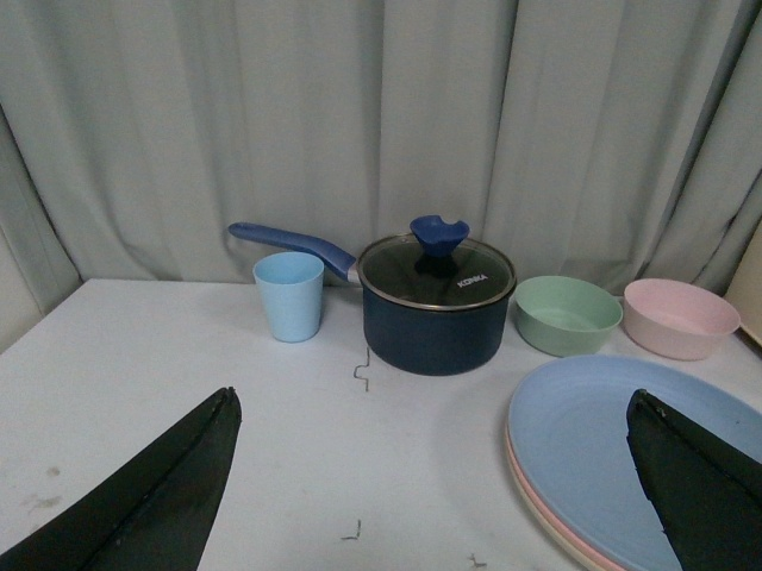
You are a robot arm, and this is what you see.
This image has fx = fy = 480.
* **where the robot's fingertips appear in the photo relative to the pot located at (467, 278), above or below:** Below
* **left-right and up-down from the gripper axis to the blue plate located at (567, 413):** Right 6.5 inches, down 9.8 inches
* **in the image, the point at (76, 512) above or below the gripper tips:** Below
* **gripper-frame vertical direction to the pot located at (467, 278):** Down
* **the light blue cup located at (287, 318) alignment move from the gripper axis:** Left 4.3 inches, down 8.5 inches
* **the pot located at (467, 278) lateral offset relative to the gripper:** Right 3.1 inches
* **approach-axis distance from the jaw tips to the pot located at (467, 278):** 13.7 inches
